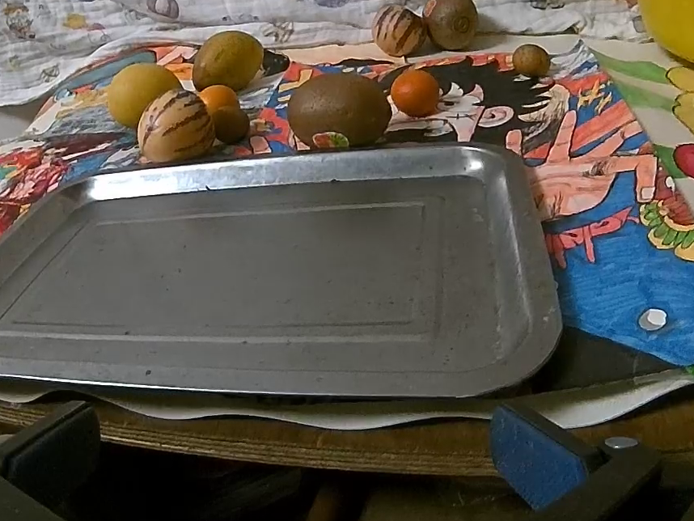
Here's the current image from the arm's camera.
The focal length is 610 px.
<question>To get the striped fruit @ (176,125) out of the picture by the longest sideways route, do I slide it left or right?</question>
<answer>right</answer>
<question>If the column index for the brown kiwi-like fruit @ (338,111) were accidentally copied from the striped fruit @ (176,125), would it be too large or too small, with columns numbered left to right?</question>
<answer>too small</answer>
